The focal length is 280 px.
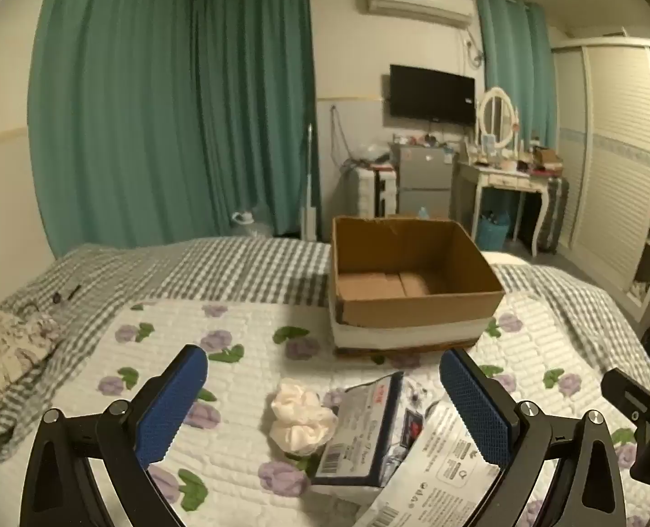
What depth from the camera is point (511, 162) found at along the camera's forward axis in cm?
174.8

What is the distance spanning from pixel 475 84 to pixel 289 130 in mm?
1598

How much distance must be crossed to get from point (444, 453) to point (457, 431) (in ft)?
0.077

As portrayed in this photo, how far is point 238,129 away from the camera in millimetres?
1973

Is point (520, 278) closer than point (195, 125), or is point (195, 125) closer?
point (520, 278)

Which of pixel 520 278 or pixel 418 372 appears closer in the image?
pixel 418 372

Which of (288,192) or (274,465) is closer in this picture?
(274,465)

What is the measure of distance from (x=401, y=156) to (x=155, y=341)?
1.732 metres

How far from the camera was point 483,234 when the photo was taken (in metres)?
1.889

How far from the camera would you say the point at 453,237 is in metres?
0.444

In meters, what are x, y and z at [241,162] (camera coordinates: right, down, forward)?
(-0.674, -0.820, 2.096)

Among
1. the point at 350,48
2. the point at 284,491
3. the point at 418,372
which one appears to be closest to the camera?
the point at 284,491

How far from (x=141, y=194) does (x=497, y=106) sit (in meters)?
2.643

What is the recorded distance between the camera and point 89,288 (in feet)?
1.541

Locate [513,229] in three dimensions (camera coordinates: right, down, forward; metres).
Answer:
(1.795, -0.335, 2.228)

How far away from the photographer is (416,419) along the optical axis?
20.8cm

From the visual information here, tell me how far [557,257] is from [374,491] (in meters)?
2.713

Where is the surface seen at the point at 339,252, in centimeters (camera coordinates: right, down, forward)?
(2.4, -1.8, 46.6)

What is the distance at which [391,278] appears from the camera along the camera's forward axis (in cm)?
48.8

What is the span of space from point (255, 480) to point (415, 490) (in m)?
0.153

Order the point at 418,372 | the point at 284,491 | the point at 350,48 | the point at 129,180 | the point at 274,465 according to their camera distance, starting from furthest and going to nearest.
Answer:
the point at 350,48 → the point at 129,180 → the point at 418,372 → the point at 274,465 → the point at 284,491

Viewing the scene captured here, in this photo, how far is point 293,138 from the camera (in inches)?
80.54

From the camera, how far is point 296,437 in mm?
224
